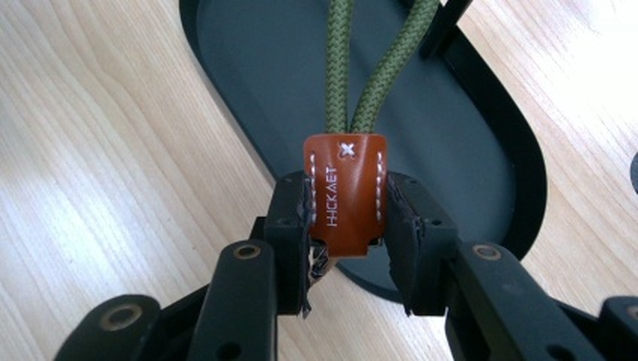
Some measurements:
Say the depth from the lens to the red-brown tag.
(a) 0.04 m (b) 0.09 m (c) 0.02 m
(b) 0.09 m
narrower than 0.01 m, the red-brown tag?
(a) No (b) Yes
(a) No
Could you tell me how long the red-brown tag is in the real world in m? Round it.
0.04 m
